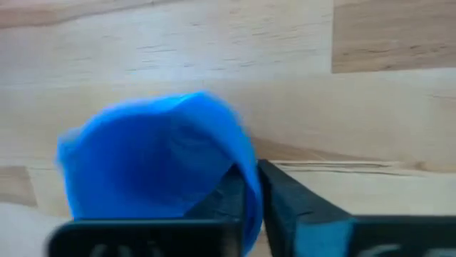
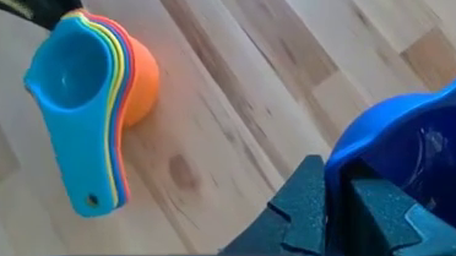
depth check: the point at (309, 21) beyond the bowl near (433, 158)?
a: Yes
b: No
a
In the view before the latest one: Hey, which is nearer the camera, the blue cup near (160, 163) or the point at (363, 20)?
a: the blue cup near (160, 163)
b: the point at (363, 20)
b
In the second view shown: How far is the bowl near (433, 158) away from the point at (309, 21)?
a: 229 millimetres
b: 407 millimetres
a
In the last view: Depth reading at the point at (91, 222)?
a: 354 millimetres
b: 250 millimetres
a
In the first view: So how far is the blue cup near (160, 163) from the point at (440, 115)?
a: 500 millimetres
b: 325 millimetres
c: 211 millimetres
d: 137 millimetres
d
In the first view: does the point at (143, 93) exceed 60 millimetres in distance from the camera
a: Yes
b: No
a
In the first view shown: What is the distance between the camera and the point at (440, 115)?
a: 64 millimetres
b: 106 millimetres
b
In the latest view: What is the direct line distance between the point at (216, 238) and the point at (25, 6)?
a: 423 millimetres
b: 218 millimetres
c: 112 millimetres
b
